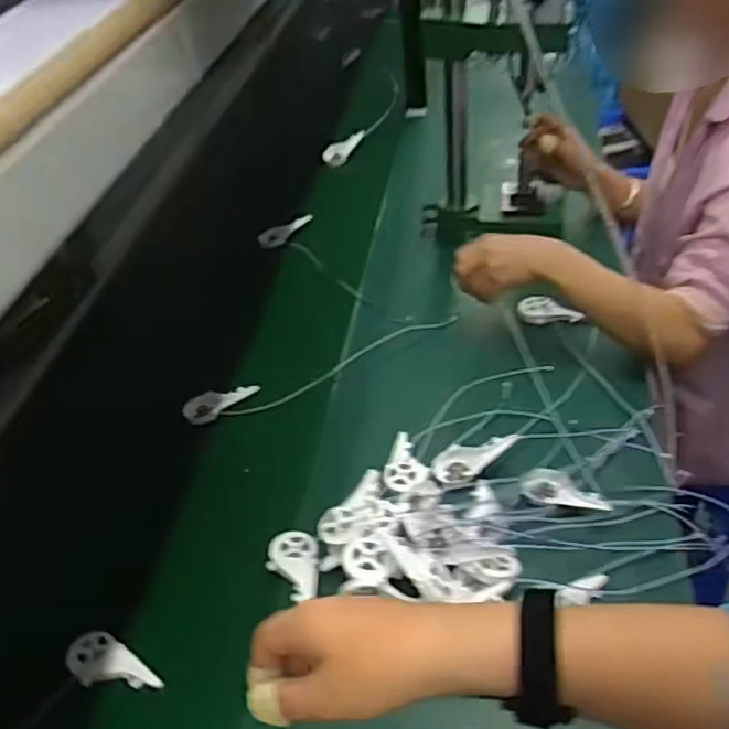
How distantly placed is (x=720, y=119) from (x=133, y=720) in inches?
34.84

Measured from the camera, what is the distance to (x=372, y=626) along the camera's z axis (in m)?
0.33

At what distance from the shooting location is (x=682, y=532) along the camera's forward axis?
65.2 cm

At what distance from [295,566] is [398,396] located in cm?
27.0

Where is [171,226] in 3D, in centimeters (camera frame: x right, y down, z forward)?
(-35.1, -23.6, 141.7)

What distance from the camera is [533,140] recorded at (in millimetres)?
1092

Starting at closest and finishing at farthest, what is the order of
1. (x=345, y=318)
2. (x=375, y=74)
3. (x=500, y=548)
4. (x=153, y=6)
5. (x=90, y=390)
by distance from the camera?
(x=153, y=6) → (x=500, y=548) → (x=345, y=318) → (x=90, y=390) → (x=375, y=74)

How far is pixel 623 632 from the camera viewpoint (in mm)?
339

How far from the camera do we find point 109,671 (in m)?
0.60

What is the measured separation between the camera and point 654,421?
76.7 centimetres

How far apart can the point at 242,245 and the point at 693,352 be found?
858 mm

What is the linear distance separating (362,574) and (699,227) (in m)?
0.57

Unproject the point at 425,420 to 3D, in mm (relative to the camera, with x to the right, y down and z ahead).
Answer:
(72, 70, 809)

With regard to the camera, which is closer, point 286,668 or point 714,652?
point 714,652

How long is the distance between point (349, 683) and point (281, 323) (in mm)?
739

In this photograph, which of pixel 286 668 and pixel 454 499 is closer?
pixel 286 668

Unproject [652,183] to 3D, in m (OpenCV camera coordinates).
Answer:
(0.425, -0.254, 1.066)

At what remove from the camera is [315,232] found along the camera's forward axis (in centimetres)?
123.0

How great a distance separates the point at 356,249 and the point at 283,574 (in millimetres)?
627

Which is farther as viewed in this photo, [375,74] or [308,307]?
[375,74]

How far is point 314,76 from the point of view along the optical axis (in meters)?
1.76

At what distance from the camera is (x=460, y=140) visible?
1.10 m

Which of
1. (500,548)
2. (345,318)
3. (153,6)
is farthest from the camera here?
(345,318)
